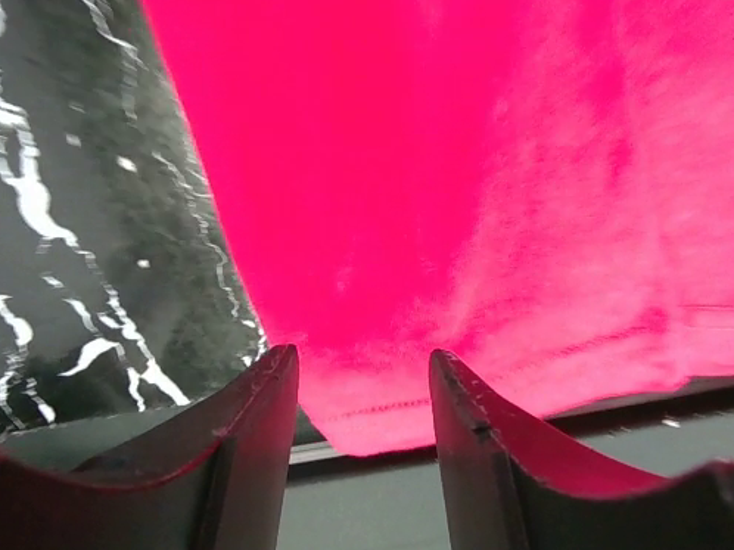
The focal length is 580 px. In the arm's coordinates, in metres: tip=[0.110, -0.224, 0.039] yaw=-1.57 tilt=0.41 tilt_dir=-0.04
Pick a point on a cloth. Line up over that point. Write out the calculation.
Cloth: at (538, 155)
Spot straight below the gripper: (361, 314)
Offset right in the image ≈ 0.047 m
Offset up in the image ≈ 0.050 m
Image right, in the arm's axes = (cos(yaw), sin(yaw)) = (cos(-1.57), sin(-1.57)) = (0.001, -1.000)
Image up, in the arm's axes = (-sin(yaw), cos(yaw)) = (1.000, 0.001)
Move = offset right × image right + offset up × image up = 0.047 × (0.001, -1.000) + 0.050 × (1.000, 0.001) = (0.050, -0.047) m
Goal = tip + move = (0.110, -0.224) + (0.050, -0.047) = (0.160, -0.271) m
Length of the move = √(0.050² + (-0.047)²) = 0.069 m
Already lined up (within 0.02 m)? 0.069 ≥ 0.02, so no
